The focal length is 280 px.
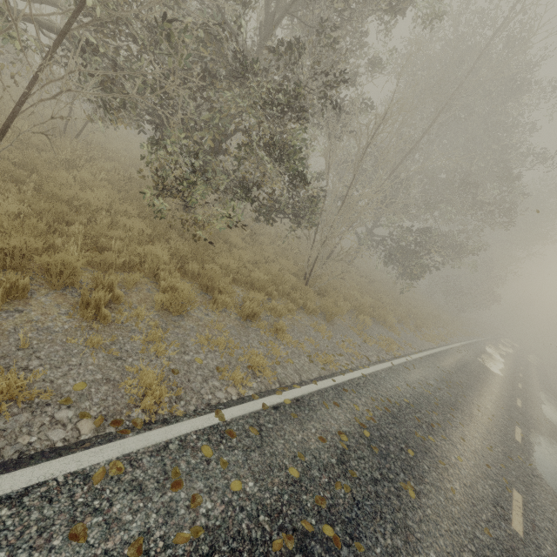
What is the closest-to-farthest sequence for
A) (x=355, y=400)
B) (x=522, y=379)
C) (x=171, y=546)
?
1. (x=171, y=546)
2. (x=355, y=400)
3. (x=522, y=379)

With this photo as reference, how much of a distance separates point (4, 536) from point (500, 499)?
747 cm

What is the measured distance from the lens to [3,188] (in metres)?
5.97

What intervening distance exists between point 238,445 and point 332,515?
137 cm

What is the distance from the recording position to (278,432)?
13.1 ft

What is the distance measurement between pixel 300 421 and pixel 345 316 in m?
7.14

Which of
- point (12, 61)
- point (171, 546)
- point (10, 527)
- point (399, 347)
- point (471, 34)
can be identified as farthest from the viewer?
point (471, 34)

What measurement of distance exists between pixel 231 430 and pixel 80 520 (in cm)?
172

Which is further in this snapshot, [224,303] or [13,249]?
[224,303]

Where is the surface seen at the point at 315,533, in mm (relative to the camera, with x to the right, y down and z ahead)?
(400, 2762, 3012)

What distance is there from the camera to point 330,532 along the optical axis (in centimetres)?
309

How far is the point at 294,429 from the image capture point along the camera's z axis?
4219 millimetres

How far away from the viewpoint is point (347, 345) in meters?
8.62

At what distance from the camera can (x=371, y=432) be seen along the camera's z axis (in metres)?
5.11

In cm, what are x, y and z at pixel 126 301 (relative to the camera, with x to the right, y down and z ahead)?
(-267, 41, 489)

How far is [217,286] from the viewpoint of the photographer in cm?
674

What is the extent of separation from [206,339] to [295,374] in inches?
77.6

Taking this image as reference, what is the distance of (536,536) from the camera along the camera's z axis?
4.95 metres

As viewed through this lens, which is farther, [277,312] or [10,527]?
[277,312]

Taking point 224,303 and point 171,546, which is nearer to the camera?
point 171,546

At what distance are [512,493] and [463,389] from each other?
4860 mm

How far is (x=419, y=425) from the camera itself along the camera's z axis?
245 inches

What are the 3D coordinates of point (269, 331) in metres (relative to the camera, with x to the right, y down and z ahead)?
(-0.22, 1.27, 6.73)
